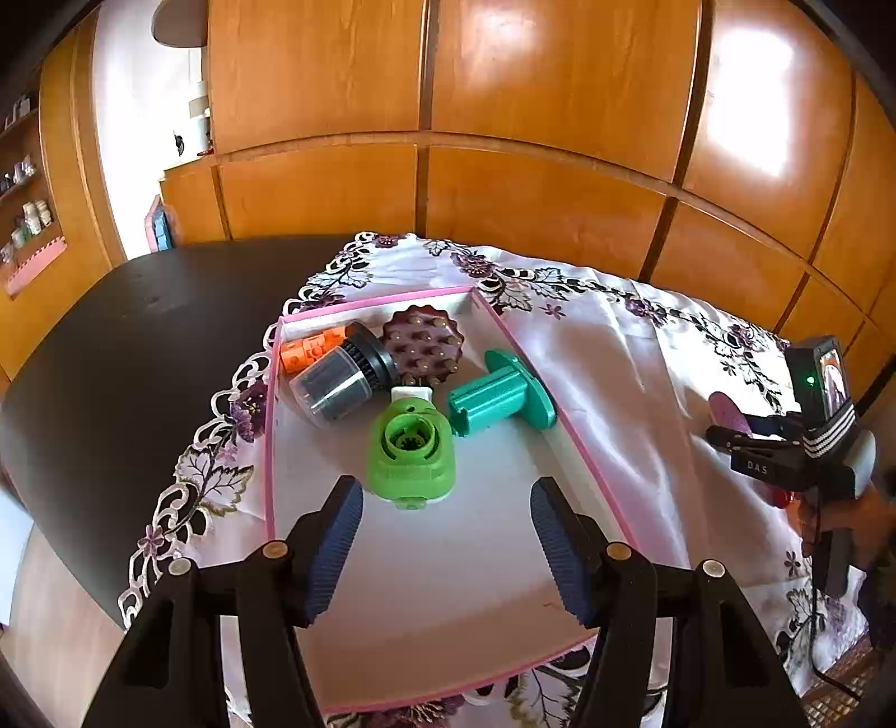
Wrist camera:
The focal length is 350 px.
Moving the white embroidered cloth located at (633,357) over to the brown studded disc requires a horizontal shift in the frame to the left.
In this photo, the way the pink-rimmed box located at (446,600) must go, left or right, to reach the white embroidered cloth located at (633,357) is right.
from the camera's view, the white embroidered cloth located at (633,357) is, relative to the green plastic housing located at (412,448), on the right.
Looking at the image, the pink-rimmed box located at (446,600) is positioned relative to the green plastic housing in this vertical direction: down.
the depth move for the green plastic housing to reach the white embroidered cloth located at (633,357), relative to the camera, is farther
